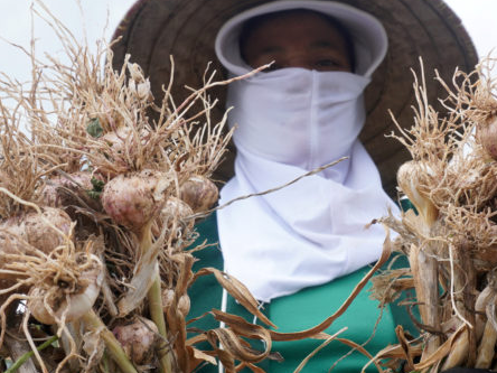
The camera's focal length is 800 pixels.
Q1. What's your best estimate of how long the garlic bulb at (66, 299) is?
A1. ~5.4 centimetres

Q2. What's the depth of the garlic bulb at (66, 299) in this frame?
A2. ~54.3 centimetres

